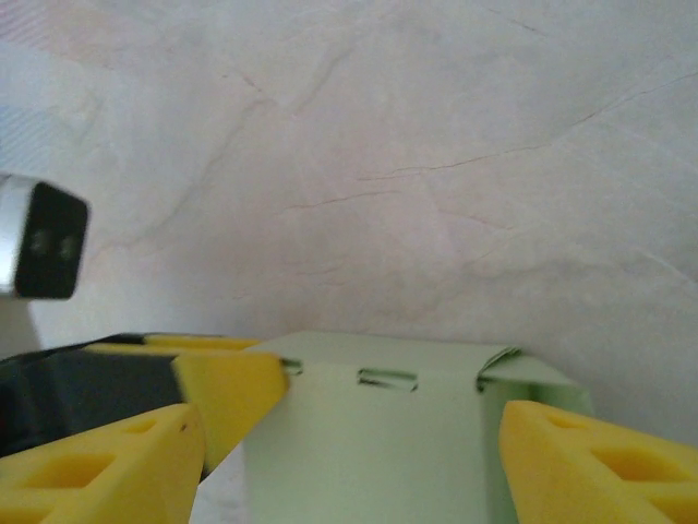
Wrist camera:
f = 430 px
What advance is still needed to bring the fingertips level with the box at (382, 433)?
2.3 cm
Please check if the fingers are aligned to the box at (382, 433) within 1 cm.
nope
